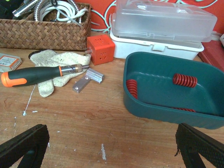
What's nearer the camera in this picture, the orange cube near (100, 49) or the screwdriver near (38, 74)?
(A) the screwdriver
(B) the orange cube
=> A
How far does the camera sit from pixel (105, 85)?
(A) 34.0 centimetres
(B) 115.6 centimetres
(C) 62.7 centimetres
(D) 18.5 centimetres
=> A
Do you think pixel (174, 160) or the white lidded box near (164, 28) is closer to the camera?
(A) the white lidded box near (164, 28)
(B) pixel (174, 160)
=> B
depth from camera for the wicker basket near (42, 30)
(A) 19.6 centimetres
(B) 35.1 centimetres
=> B
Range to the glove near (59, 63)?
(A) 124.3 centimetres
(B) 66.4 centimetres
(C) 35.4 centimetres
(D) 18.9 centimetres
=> C
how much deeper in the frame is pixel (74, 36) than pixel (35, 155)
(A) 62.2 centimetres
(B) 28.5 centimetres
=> B
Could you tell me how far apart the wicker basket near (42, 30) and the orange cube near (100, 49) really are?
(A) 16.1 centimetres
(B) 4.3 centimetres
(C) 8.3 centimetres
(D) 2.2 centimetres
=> A
